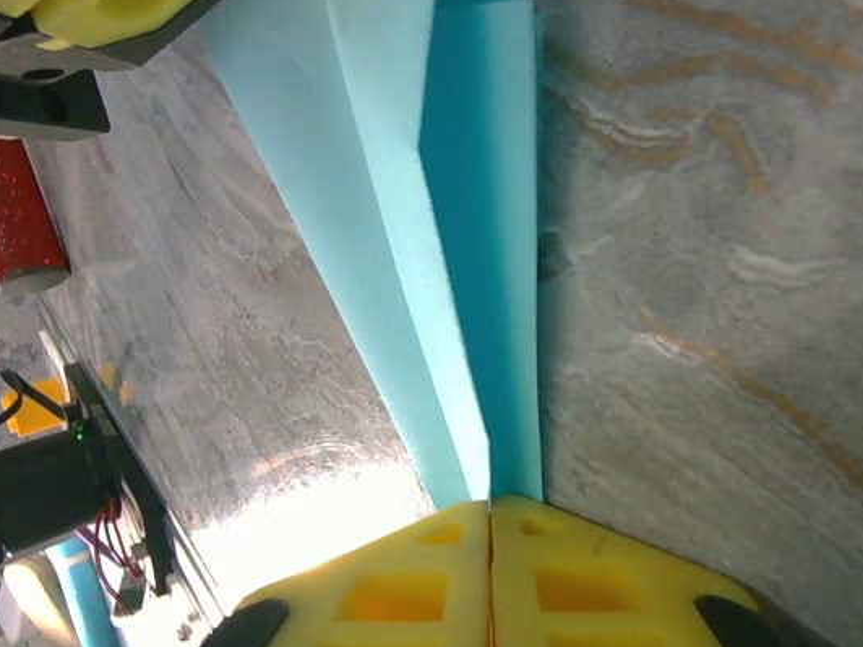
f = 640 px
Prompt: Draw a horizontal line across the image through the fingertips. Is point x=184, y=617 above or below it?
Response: below

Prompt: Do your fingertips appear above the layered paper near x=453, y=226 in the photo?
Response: no

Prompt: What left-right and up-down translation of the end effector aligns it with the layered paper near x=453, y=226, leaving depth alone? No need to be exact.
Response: 1 centimeter to the left, 4 centimeters up

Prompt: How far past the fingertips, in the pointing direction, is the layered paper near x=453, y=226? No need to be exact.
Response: 1 centimeter

